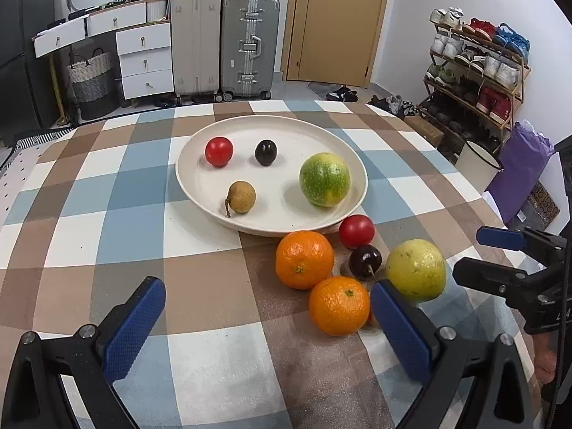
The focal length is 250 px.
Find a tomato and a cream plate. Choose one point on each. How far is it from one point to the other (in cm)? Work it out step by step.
Tomato: at (219, 149), depth ≈ 25.0 cm
Cream plate: at (281, 210), depth ≈ 23.0 cm
Difference across the image ≈ 9.1 cm
Depth difference = 25.0 - 23.0 = 2.0 cm
Straight-line distance = √(difference across the image² + depth difference²) = √(9.1² + 2.0²) = 9.3 cm
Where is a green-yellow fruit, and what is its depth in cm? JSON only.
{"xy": [414, 268], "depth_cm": 14.7}
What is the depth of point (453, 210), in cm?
26.1
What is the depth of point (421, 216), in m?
0.25
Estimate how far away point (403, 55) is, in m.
1.74
